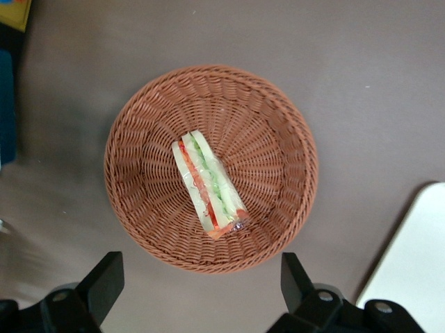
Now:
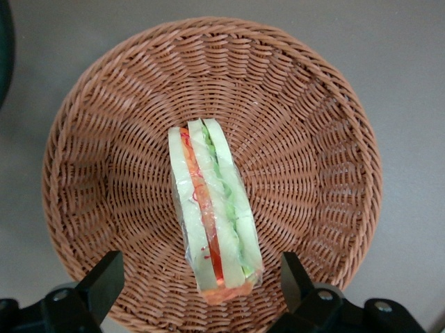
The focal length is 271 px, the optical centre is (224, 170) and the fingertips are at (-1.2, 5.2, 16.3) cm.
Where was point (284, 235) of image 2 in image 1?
[266, 191]
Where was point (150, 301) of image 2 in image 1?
[180, 246]
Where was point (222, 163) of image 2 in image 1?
[207, 159]
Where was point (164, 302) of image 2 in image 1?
[188, 246]
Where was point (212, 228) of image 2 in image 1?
[207, 199]
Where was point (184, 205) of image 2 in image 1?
[189, 190]
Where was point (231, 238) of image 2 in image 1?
[217, 202]
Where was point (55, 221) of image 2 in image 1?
[116, 201]
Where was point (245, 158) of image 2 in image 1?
[225, 148]
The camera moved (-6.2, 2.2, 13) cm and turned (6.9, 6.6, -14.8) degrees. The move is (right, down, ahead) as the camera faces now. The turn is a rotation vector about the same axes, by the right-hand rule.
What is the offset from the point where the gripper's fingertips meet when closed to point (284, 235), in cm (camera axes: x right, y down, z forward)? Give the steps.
Match in image 1: (266, 191)
Lens distortion: small
With the camera's turn undone = (266, 191) rotated by (-6.9, -6.6, 14.8) degrees = (224, 230)
Disparity in x = 224 − 284 = -60 px
Pixels from centre = 224 − 224 = 0 px
Depth = (focal length × move right − pixels from centre × move ahead) ÷ disparity = (271 × (-6.2) − 0 × 13) ÷ (-60) = (-1680.2 − 0) ÷ (-60) = -1680.2 ÷ (-60) = 28.0 cm
Right of the camera = (x − centre x) × depth ÷ focal length = (284 − 224) × 28.0 ÷ 271 = 6.2 cm
Down from the camera = (y − centre y) × depth ÷ focal length = (235 − 170) × 28.0 ÷ 271 = 6.7 cm
From the fingertips = (right, down, depth) − fingertips = (6.2, 6.7, 28.0) − (-1.2, 5.2, 16.3) = (7.4, 1.5, 11.7) cm
Between the fingers? no
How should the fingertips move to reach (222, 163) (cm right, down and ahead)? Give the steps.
Match in image 1: (207, 159)
Lens distortion: small
With the camera's turn undone = (207, 159) rotated by (-6.9, -6.6, 14.8) degrees = (175, 183)
Disparity in x = 175 − 222 = -47 px
Pixels from centre = 175 − 224 = -49 px
Depth = (focal length × move right − pixels from centre × move ahead) ÷ disparity = (271 × (-6.2) − (-49) × 13) ÷ (-47) = (-1680.2 − (-637)) ÷ (-47) = -1043.2 ÷ (-47) = 22.2 cm
Right of the camera = (x − centre x) × depth ÷ focal length = (222 − 224) × 22.2 ÷ 271 = -0.2 cm
Down from the camera = (y − centre y) × depth ÷ focal length = (163 − 170) × 22.2 ÷ 271 = -0.6 cm
From the fingertips = (right, down, depth) − fingertips = (-0.2, -0.6, 22.2) − (-1.2, 5.2, 16.3) = (1.0, -5.8, 5.9) cm
Between the fingers? no
